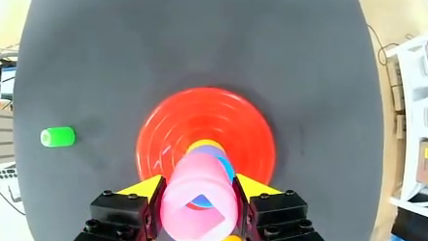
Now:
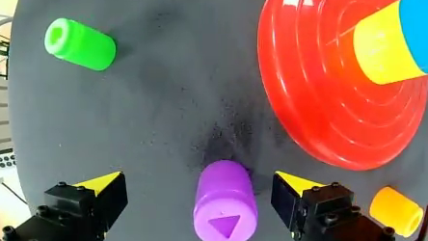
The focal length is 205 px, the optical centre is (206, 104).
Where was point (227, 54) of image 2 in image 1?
[126, 153]
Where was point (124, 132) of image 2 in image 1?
[82, 180]
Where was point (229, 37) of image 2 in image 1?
[127, 144]
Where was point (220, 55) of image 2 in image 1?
[122, 153]
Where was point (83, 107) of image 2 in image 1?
[62, 164]
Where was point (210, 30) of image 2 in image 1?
[119, 139]
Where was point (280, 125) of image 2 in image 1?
hidden
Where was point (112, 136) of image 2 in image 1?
[76, 181]
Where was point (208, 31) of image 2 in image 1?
[118, 140]
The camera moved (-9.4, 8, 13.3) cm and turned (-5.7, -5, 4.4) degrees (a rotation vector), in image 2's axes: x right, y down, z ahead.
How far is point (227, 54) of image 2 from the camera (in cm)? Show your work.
In image 1: (126, 153)
Lens distortion: too large to triangulate
Estimated depth ≈ 13.2 cm
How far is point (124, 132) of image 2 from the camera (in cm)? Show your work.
In image 1: (82, 180)
Lens distortion: too large to triangulate
Estimated depth ≈ 13.9 cm
